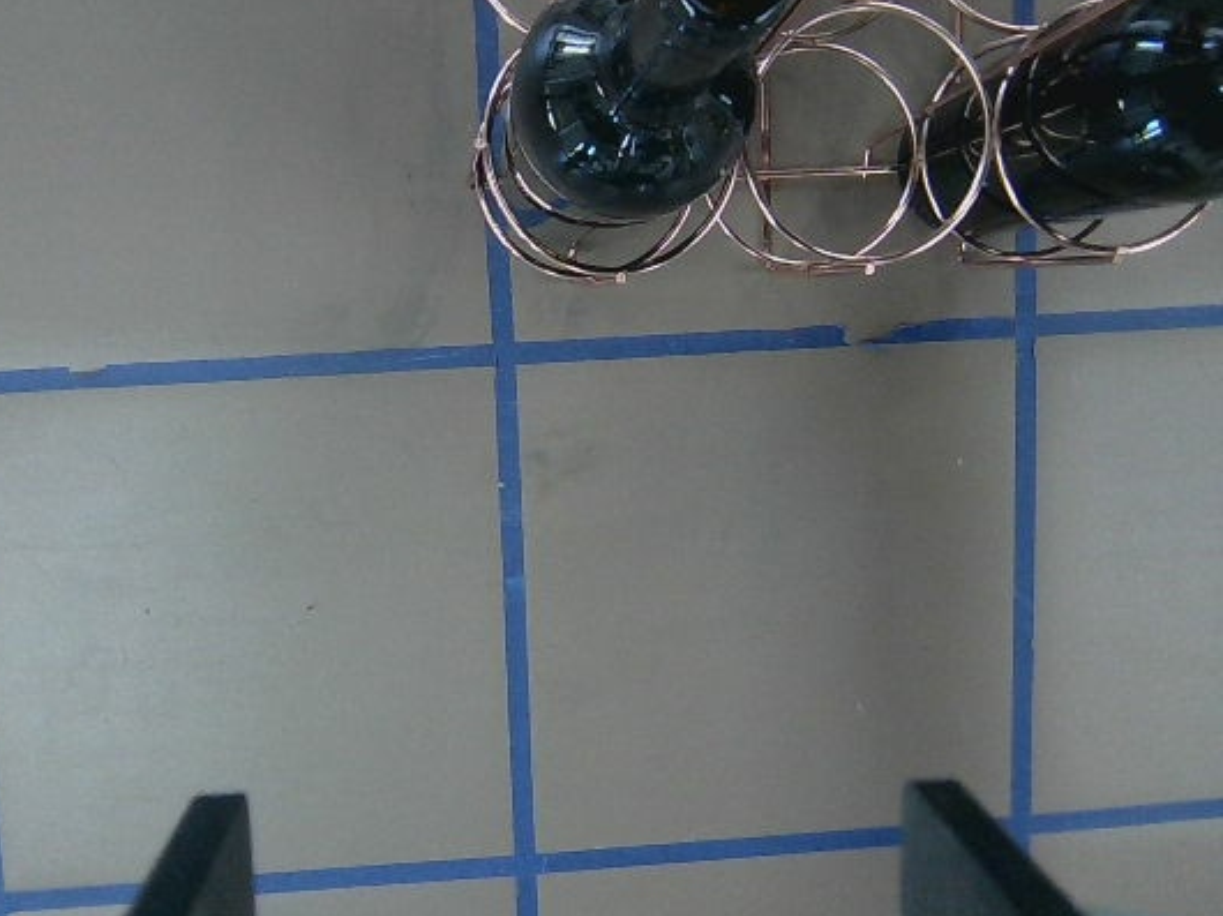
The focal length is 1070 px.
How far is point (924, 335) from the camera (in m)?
0.481
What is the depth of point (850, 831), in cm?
50.6
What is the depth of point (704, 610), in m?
0.490
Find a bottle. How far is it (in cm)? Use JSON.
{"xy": [635, 84], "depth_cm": 27.3}
